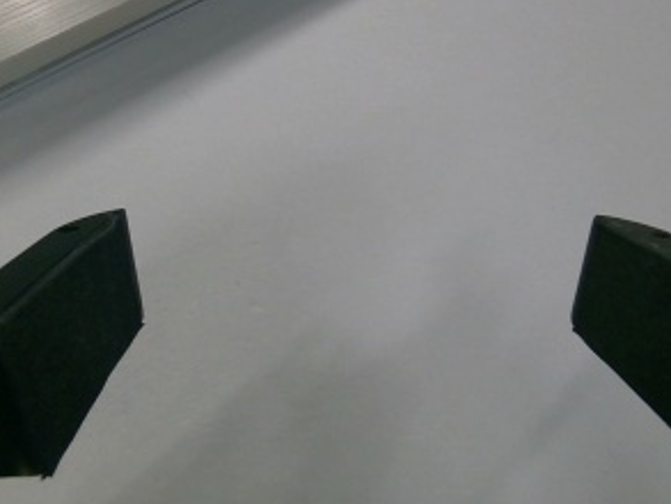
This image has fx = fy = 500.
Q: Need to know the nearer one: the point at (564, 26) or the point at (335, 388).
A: point at (335, 388)
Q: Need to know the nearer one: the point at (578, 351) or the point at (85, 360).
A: point at (85, 360)
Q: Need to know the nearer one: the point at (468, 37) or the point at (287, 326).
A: point at (287, 326)
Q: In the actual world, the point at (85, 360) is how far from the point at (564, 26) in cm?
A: 23.2
